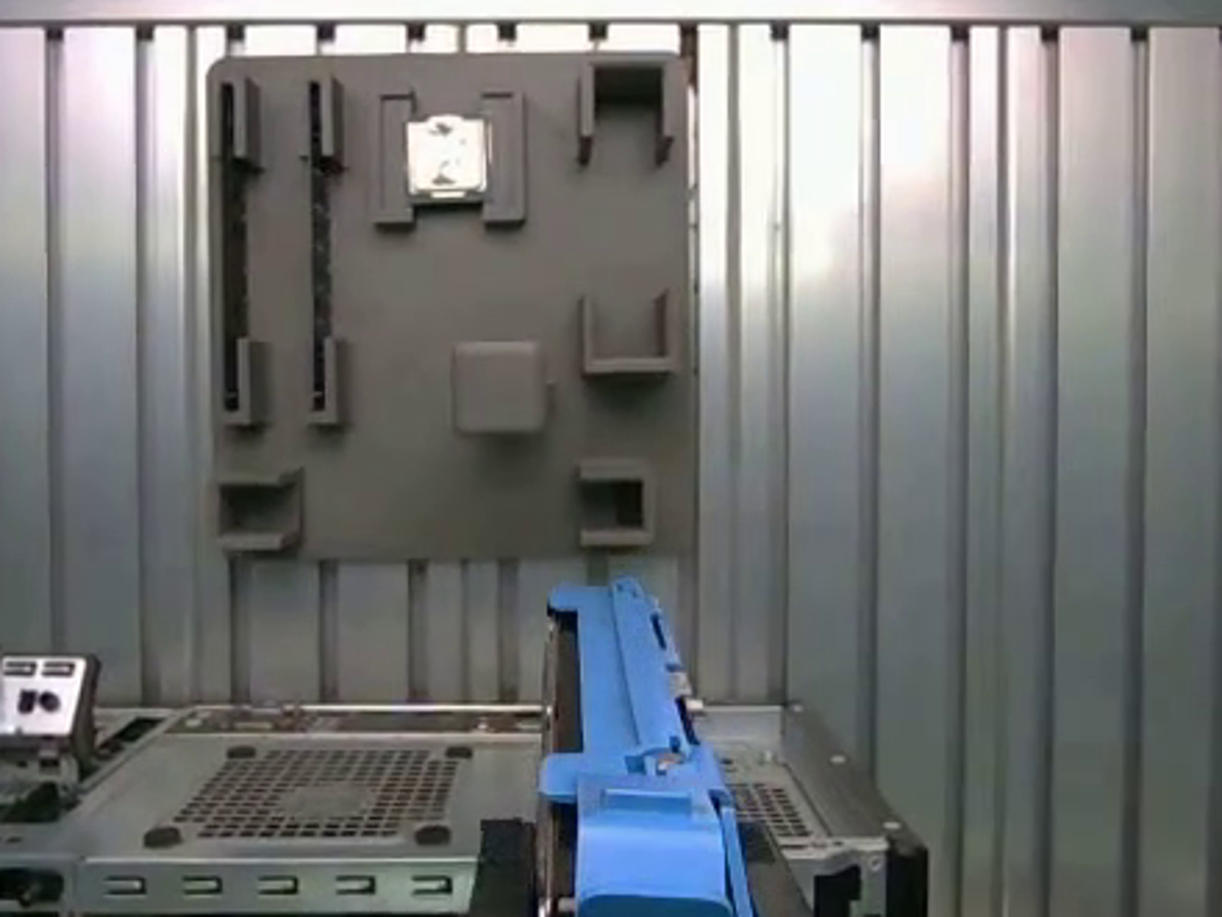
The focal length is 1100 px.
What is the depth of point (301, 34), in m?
0.480
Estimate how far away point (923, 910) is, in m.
0.317
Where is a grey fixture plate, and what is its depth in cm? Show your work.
Position in the image: (445, 307)
Endpoints: (451, 54), (451, 559)
Apparent span = 559 - 54 = 505 px
Actual span: about 21.9 cm
Distance from the camera = focal length * actual span / apparent span = 1100 * 21.9 / 505 = 47.7 cm
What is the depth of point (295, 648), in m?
0.487
